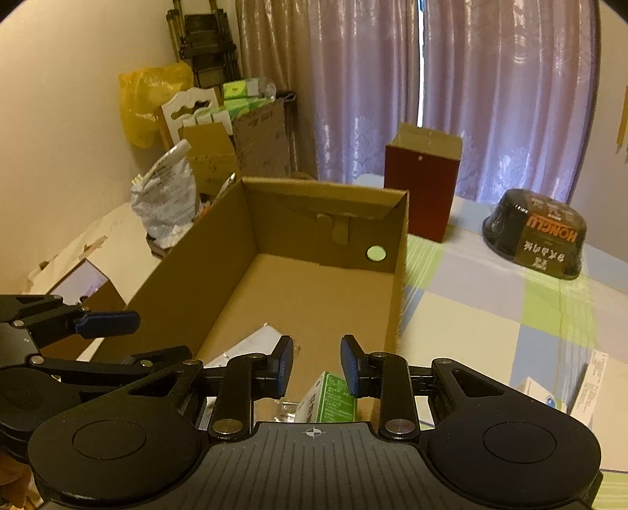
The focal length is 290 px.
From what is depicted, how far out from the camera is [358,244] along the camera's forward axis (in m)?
0.375

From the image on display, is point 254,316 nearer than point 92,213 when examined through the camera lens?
Yes

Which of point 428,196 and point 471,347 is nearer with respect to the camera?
point 471,347

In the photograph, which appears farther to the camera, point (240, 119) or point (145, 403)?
point (240, 119)

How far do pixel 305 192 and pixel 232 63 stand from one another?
1.713 m

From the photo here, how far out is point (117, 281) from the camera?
0.848 m

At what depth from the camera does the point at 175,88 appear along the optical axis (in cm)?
102.7

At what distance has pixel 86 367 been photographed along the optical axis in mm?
101

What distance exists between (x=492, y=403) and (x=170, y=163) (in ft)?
3.412

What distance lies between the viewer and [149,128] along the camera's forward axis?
104.6 centimetres

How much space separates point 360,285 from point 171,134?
1.102m

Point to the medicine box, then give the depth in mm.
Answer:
[329,399], 192 mm

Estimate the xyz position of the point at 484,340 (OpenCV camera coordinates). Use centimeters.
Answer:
(21.0, 8.4, 30.8)

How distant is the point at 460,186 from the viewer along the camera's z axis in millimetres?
1313

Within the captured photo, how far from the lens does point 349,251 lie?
0.388 m

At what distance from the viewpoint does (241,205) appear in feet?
1.213

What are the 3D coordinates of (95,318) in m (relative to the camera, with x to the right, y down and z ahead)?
(-0.146, 0.031, 0.156)

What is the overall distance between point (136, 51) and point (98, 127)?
42.8cm
